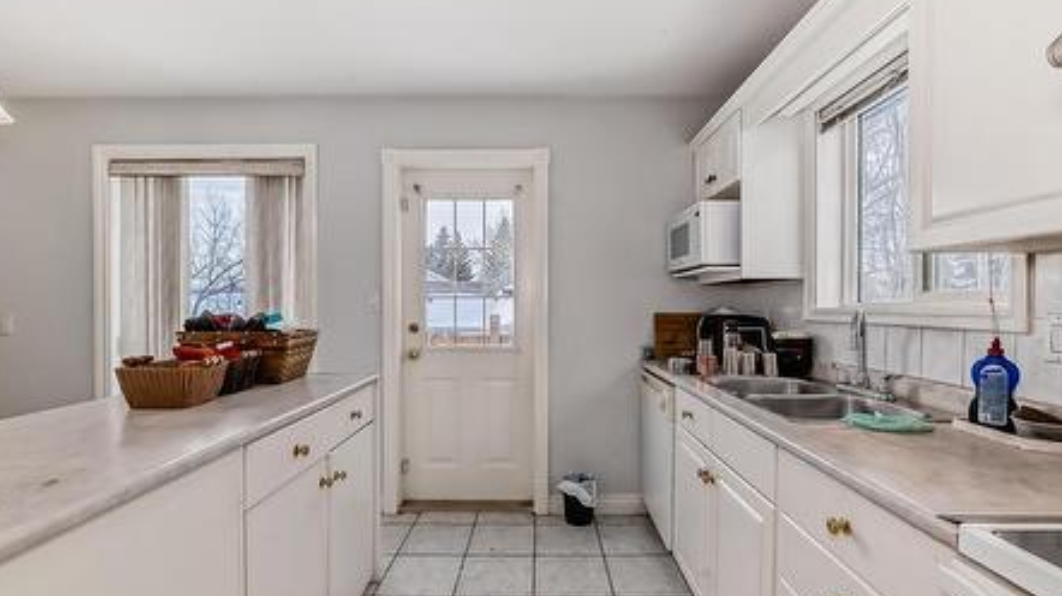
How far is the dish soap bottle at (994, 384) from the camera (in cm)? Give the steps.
Endpoints: (999, 336), (988, 427)
True size ≈ 21.7 cm
Size in the image = √((999 - 988)² + (427 - 336)²) = 92 px
Focal length ≈ 580 px
Distance from the camera = focal length · true size / size in the image = 580 · 21.7 / 92 = 136.8 cm
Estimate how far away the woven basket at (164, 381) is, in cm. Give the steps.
Endpoints: (117, 382), (223, 382)
True size ≈ 28.7 cm
Size in the image = 223 - 117 = 106 px
Distance from the camera = focal length · true size / size in the image = 580 · 28.7 / 106 = 157.0 cm
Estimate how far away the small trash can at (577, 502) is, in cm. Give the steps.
Endpoints: (576, 472), (576, 526)
True size ≈ 29.3 cm
Size in the image = 526 - 472 = 54 px
Distance from the camera = focal length · true size / size in the image = 580 · 29.3 / 54 = 314.7 cm
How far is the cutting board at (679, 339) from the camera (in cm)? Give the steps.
Endpoints: (652, 336), (697, 336)
True size ≈ 26.4 cm
Size in the image = 697 - 652 = 45 px
Distance from the camera = focal length · true size / size in the image = 580 · 26.4 / 45 = 340.3 cm
